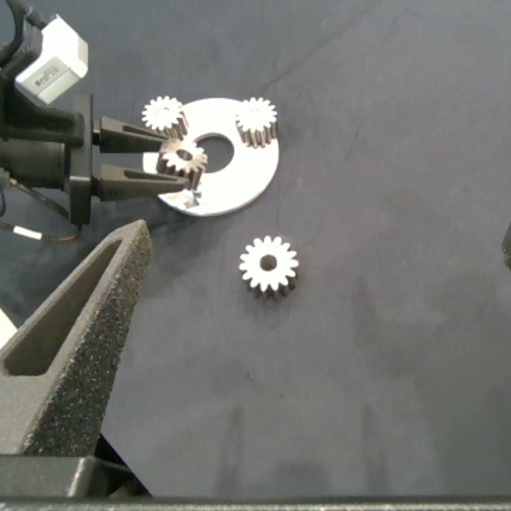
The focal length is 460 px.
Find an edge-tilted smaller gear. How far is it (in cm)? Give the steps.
Position in the image: (162, 114)
Endpoints: (146, 106), (187, 125)
Span in the image = sqrt((187 - 146)**2 + (125 - 106)**2) = 45 px
Actual span ~ 4.4 cm
Distance from the camera = focal length * actual span / span in the image = 460 * 4.4 / 45 = 45.0 cm
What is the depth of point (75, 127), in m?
0.33
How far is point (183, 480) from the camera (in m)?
0.36
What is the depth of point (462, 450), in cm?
36.2
